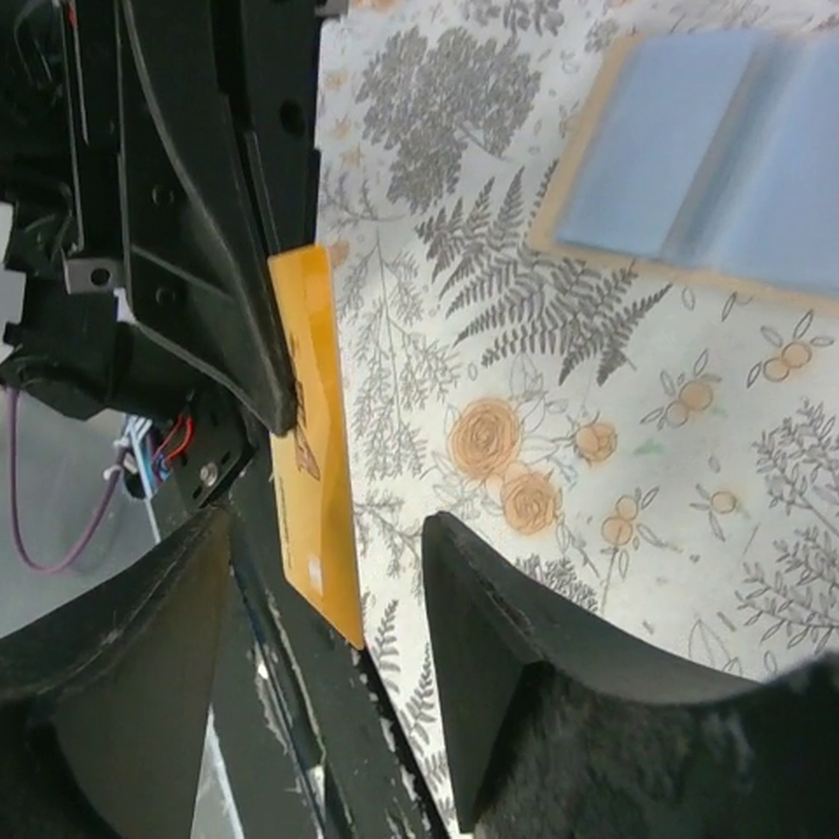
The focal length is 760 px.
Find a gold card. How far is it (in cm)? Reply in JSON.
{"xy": [308, 453], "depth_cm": 17.4}
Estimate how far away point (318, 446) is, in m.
0.168
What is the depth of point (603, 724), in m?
0.049
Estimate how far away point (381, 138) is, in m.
0.468
